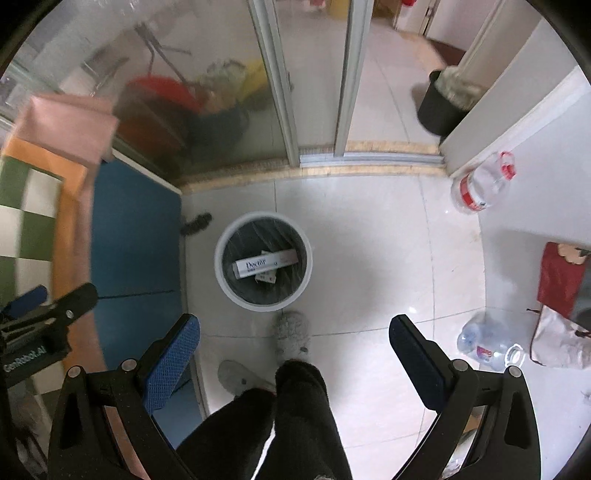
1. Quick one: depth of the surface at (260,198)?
The surface at (260,198) sits about 33.5in away.
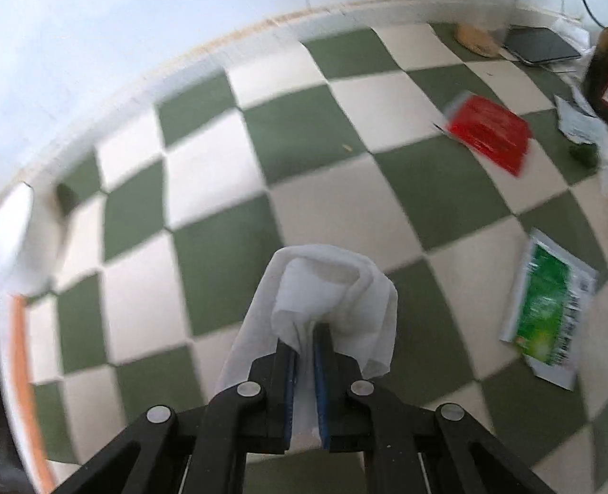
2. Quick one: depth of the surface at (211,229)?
The surface at (211,229) sits about 8.2in away.
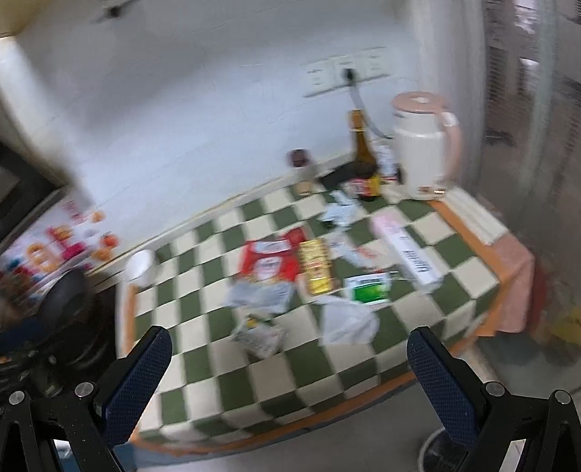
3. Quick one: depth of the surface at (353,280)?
The surface at (353,280) sits about 22.1in away.
